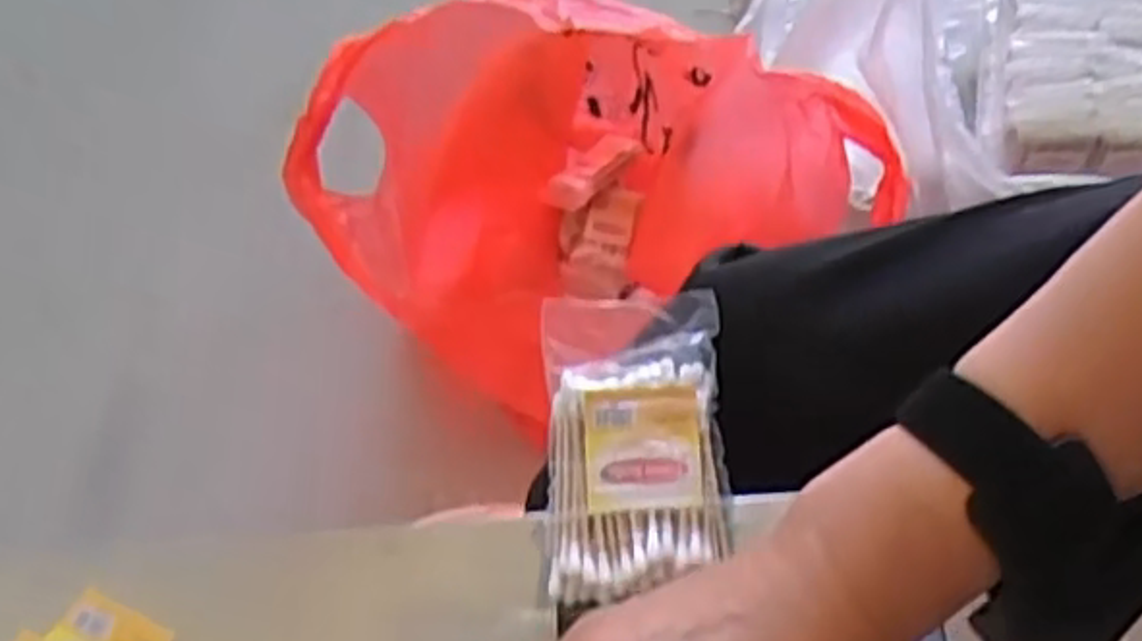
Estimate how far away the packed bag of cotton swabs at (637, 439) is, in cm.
39.4
